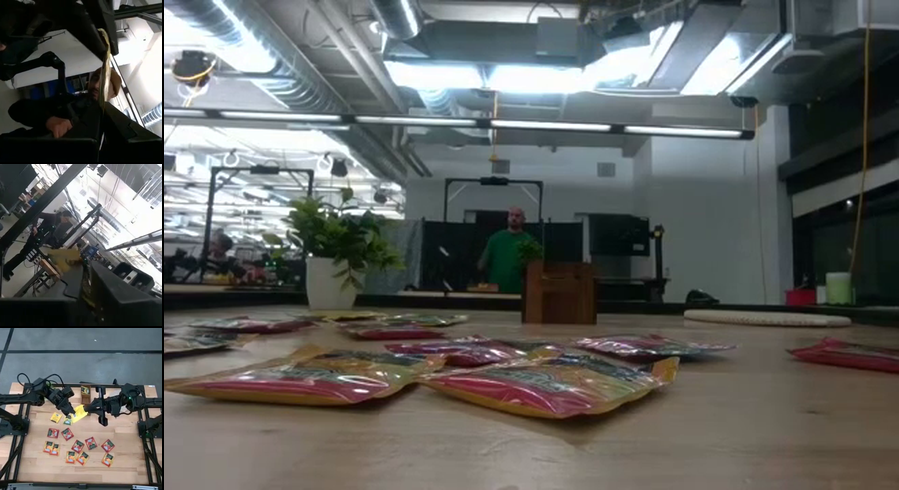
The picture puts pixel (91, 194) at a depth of 4.65 m.
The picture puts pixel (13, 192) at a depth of 2.93 m.
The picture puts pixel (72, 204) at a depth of 4.66 m.
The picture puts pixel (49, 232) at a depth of 2.04 m.
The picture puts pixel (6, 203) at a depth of 2.92 m.
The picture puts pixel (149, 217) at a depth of 3.55 m.
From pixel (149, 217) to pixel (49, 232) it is 2.60 m.
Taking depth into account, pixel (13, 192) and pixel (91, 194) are 2.49 m apart.
